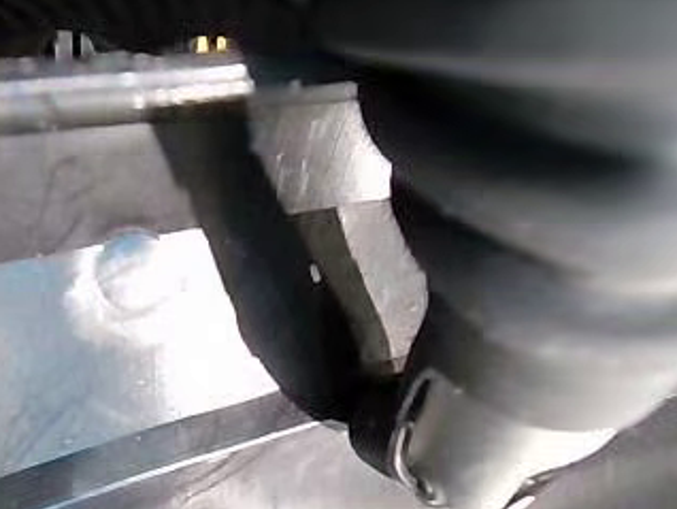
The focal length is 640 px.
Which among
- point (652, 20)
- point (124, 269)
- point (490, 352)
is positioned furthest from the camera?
point (124, 269)

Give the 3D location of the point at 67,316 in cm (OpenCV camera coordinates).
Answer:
(-3.8, 0.8, 8.5)

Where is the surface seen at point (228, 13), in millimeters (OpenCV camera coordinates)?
(-12, -25, 72)

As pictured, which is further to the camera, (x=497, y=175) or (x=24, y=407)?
(x=24, y=407)

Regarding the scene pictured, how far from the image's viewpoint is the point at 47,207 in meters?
0.079

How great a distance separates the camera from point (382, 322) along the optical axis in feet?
0.345

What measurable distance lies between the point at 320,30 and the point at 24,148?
44 mm

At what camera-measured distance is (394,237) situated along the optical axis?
10.1 cm

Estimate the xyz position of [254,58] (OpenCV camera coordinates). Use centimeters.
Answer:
(-1.0, -2.2, 7.7)

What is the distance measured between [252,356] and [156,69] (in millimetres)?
44

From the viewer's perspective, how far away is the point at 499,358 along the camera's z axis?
65 mm

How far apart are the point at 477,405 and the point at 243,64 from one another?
47mm

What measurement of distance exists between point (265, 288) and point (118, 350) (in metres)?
0.024

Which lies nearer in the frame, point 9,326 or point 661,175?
point 661,175

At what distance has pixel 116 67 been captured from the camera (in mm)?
76

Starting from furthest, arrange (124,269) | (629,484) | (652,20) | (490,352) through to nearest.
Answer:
1. (629,484)
2. (124,269)
3. (490,352)
4. (652,20)

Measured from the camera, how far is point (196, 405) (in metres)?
0.096

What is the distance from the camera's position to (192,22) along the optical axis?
0.244 feet

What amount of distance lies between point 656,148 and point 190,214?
58mm

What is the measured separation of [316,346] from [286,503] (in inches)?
1.13

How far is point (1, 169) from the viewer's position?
7.6 centimetres

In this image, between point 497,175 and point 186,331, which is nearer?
point 497,175

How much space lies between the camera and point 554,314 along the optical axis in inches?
2.24
